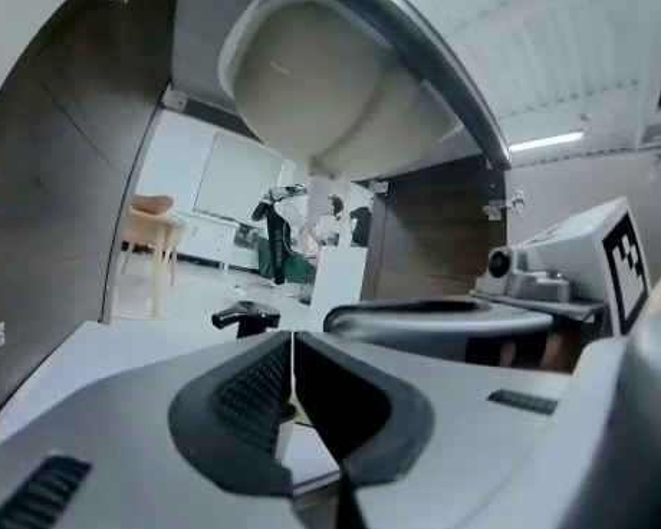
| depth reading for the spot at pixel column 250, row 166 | 3778 mm |
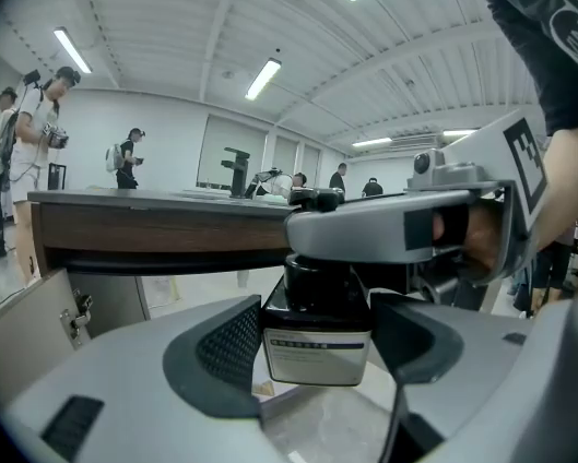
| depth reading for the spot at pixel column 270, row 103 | 3028 mm |
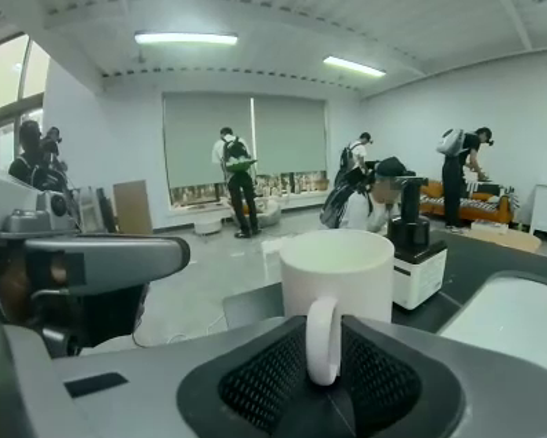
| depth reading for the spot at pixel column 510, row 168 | 1816 mm |
